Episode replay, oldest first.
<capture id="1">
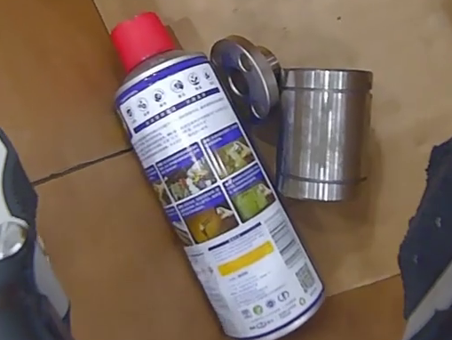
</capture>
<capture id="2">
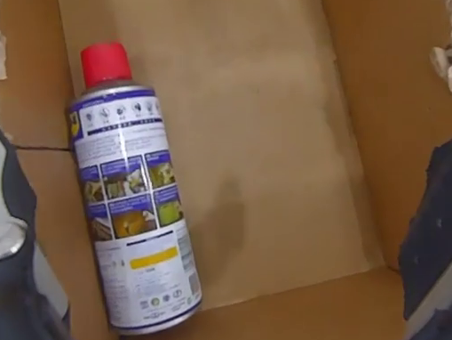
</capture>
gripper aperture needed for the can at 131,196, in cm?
around 6.2 cm
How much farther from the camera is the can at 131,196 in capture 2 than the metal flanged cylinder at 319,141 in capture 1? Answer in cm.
4.8 cm
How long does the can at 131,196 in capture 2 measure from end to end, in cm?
around 19.6 cm
